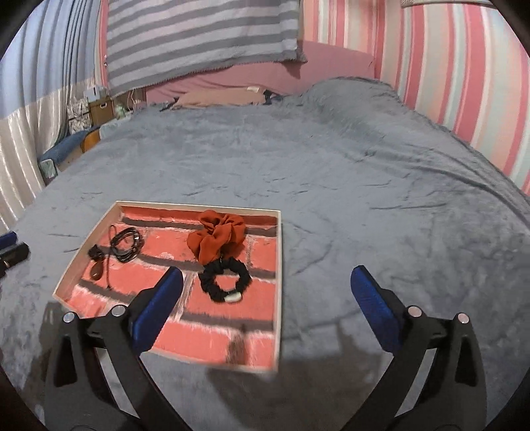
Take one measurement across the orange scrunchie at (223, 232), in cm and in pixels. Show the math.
Real size: about 6.0 cm
Edge pixels: (199, 230), (237, 248)
Size in the image = sqrt((237 - 199)^2 + (248 - 230)^2) = 42 px
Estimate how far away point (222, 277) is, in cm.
26.5
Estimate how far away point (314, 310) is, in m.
0.229
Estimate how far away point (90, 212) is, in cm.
35.7
